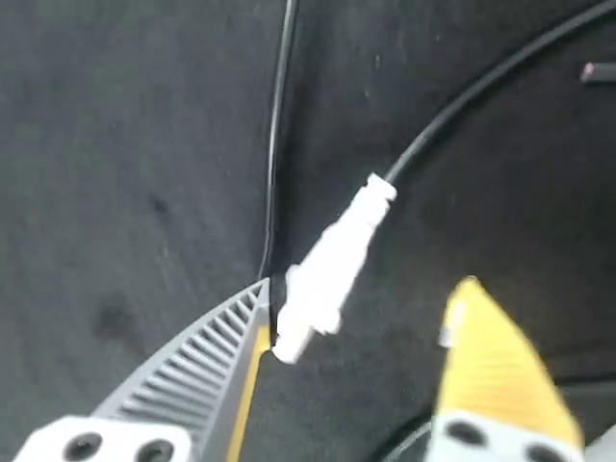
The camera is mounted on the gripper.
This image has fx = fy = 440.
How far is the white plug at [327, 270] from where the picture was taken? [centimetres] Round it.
11 cm
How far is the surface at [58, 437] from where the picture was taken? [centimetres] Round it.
7 cm
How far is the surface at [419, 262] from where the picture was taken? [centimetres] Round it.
13 cm
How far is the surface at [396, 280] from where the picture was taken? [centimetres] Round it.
13 cm
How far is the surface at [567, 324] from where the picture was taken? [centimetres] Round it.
13 cm
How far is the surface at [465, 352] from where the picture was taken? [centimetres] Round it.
10 cm
